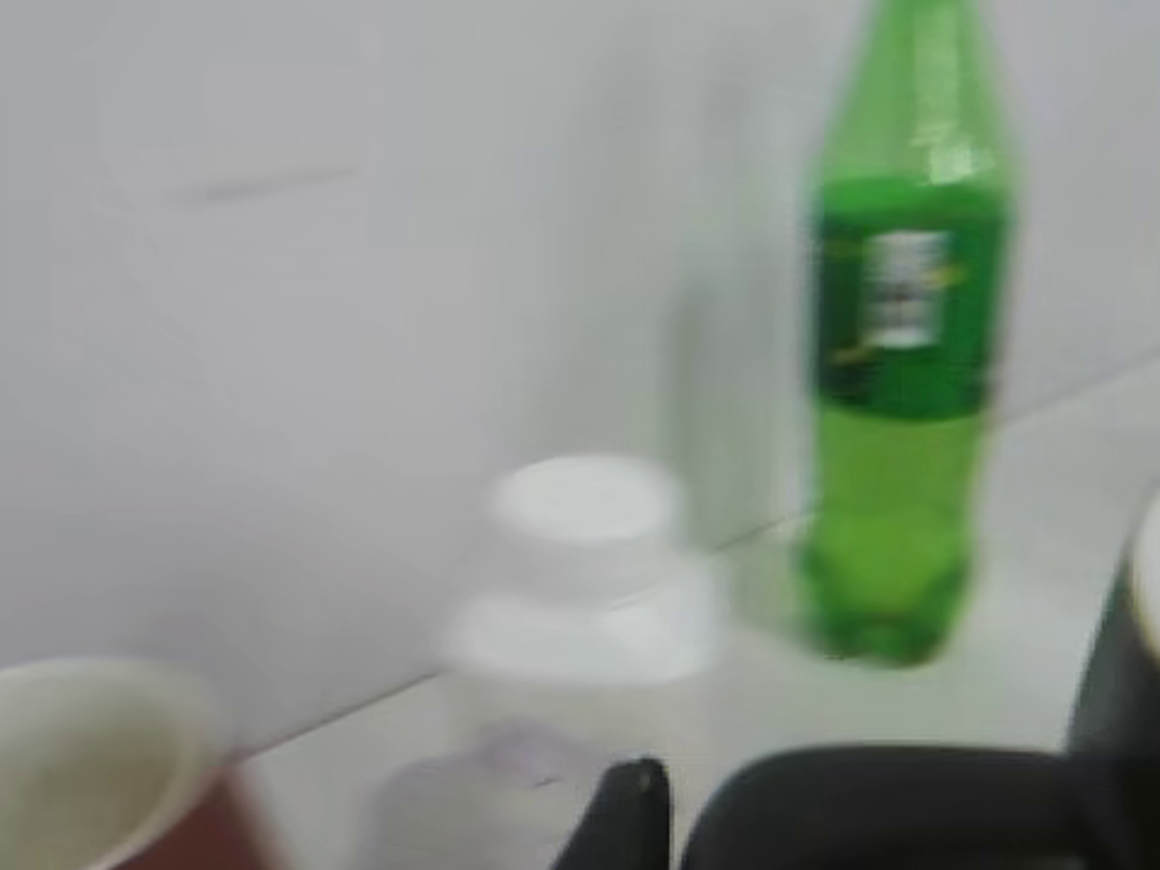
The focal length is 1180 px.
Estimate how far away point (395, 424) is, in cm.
35.8
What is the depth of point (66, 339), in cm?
29.0
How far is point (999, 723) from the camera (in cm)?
37.7
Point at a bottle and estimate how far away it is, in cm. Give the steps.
Location: (914, 221)
Edge pixels: (816, 315), (994, 335)
Apparent span = √((994 − 816)² + (335 − 315)²) = 179 px
Actual span ≈ 5.3 cm
Depth = focal length × actual span ÷ apparent span = 1180 × 5.3 ÷ 179 = 34.9 cm
